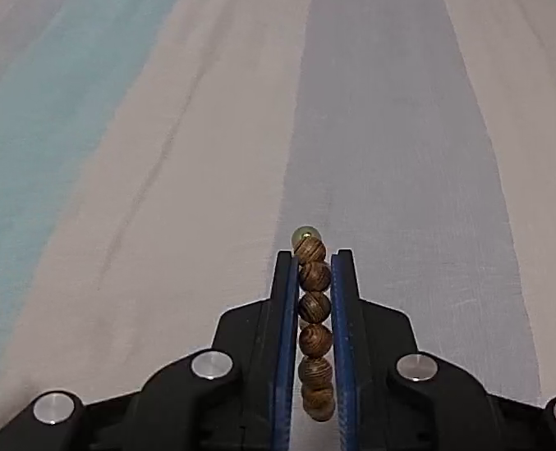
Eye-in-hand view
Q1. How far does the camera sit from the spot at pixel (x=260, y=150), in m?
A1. 0.36

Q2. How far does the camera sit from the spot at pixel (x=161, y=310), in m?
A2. 0.28

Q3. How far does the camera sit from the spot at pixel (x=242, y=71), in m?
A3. 0.42

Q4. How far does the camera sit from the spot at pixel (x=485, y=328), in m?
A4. 0.26

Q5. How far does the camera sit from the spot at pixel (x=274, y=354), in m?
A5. 0.08

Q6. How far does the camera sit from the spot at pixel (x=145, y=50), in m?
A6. 0.45

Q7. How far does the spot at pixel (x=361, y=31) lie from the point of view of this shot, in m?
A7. 0.45

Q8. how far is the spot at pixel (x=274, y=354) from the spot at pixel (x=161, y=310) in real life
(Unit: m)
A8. 0.21

